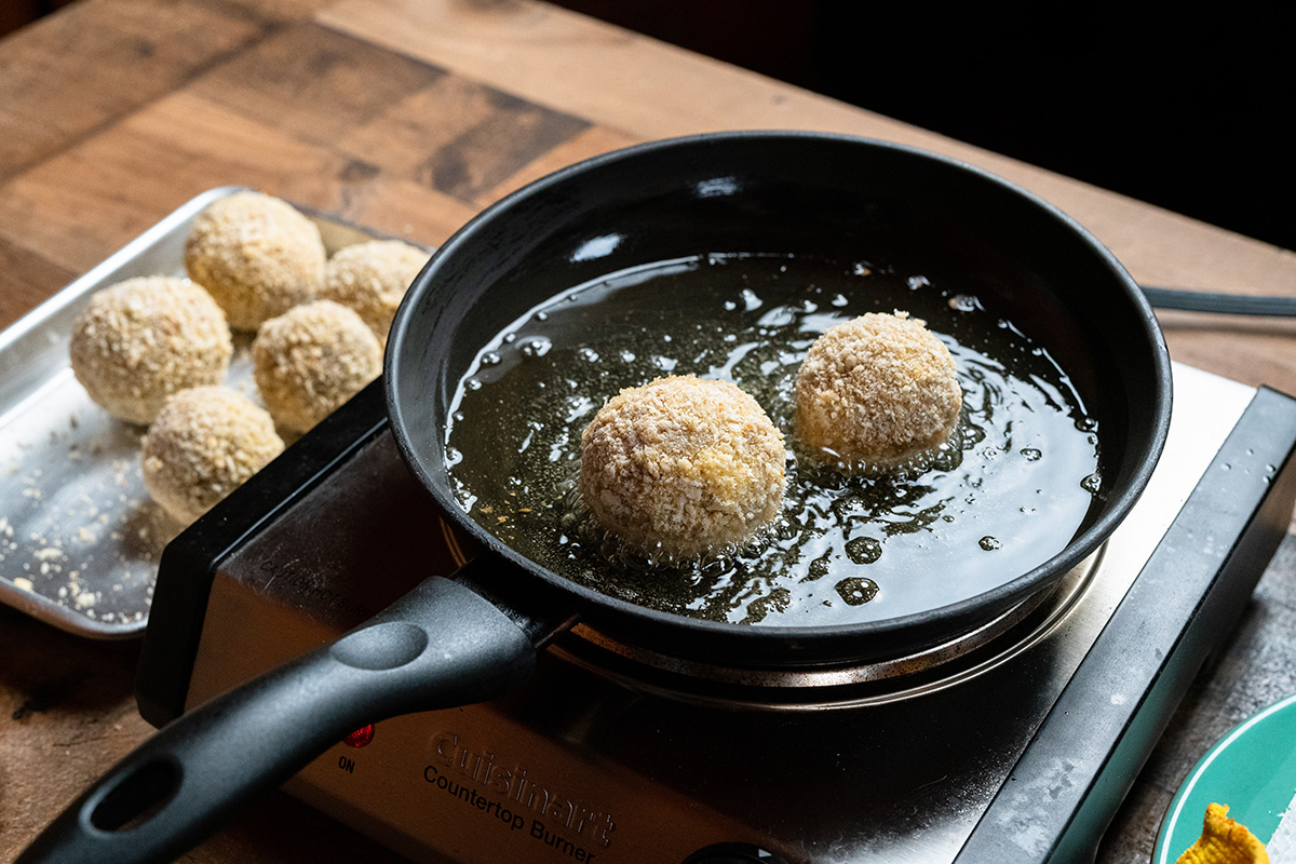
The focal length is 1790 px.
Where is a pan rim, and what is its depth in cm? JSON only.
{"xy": [792, 635], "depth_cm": 54.0}
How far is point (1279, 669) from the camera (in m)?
0.723
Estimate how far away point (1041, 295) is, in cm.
70.4
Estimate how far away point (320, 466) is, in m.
0.694
